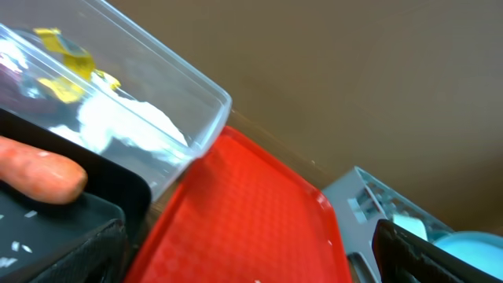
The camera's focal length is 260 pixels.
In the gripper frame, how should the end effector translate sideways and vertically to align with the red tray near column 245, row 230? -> 0.008m left, 0.186m down
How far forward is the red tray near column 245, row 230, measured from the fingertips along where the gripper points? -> About 0.185m
